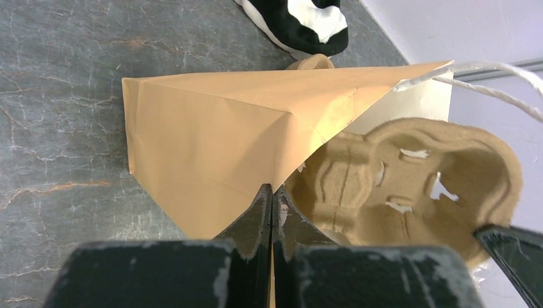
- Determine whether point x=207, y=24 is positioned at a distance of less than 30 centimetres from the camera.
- No
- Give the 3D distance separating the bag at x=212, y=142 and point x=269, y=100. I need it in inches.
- approx 2.2 inches
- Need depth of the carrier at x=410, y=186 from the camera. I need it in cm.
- 20.4 centimetres, roughly.
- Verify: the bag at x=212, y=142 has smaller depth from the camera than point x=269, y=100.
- No
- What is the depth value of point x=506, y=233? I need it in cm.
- 17.2 centimetres, roughly.
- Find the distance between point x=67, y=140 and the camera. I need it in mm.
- Roughly 285 millimetres.
